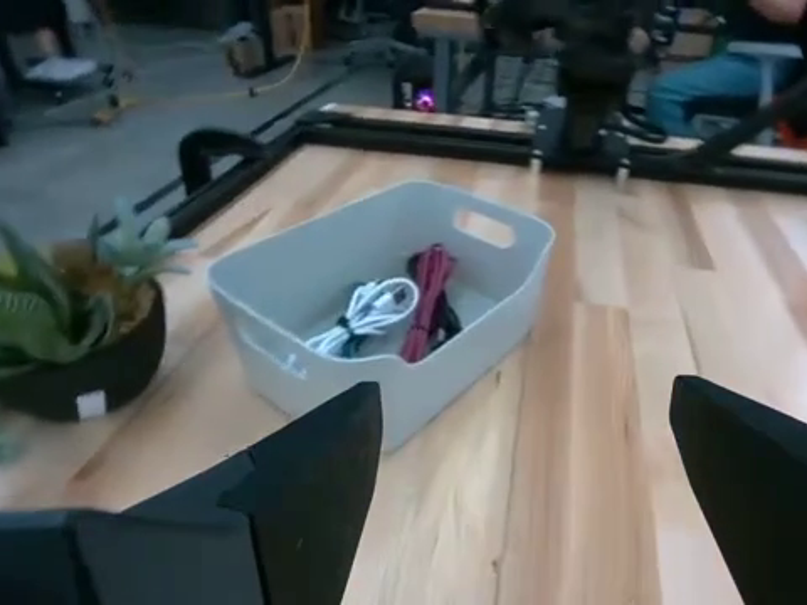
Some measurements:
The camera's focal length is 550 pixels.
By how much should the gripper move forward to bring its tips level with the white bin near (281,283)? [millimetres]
The white bin near (281,283) is 251 millimetres ahead.
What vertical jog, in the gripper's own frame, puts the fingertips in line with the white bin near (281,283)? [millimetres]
You'd move 53 millimetres down.
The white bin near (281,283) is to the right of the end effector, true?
no
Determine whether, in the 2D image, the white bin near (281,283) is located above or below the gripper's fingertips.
In the 2D image, the white bin near (281,283) is above the gripper's fingertips.
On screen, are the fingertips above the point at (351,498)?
Yes.
